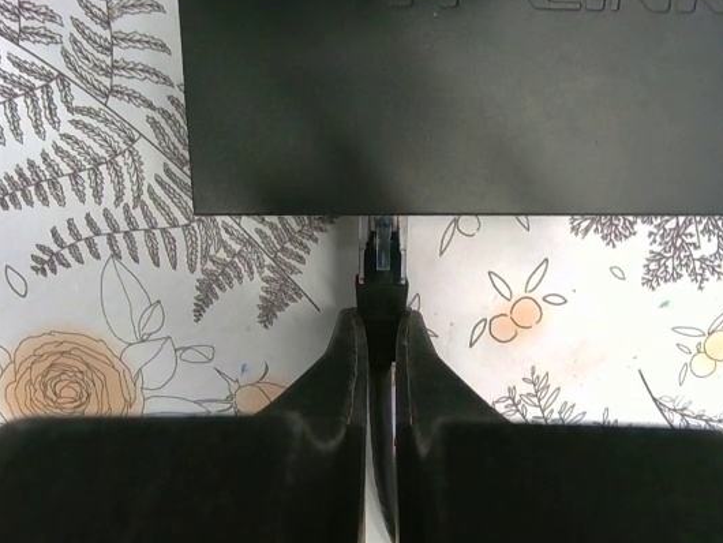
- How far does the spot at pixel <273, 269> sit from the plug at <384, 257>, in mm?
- Around 35 mm.
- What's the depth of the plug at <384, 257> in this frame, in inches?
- 5.2 in.
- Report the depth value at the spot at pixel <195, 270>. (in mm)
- It's 151 mm away.
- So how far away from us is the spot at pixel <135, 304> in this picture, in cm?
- I'd estimate 15.3 cm.
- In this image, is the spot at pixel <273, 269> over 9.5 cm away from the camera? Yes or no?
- Yes.
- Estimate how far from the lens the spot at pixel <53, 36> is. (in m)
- About 0.135 m from the camera.
